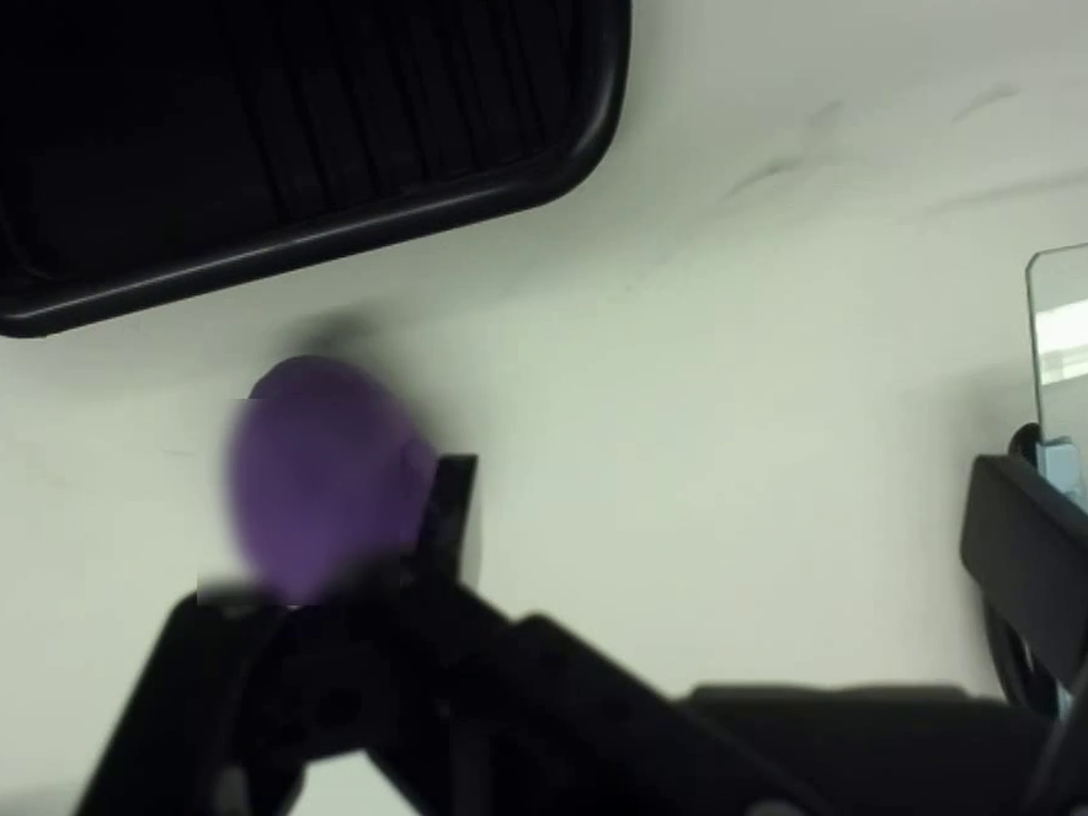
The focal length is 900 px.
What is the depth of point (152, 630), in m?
0.351
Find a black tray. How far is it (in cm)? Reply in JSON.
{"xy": [163, 112], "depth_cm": 30.4}
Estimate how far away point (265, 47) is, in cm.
29.5
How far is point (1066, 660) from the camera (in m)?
0.129
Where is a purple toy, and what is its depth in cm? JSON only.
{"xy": [332, 454], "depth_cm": 27.2}
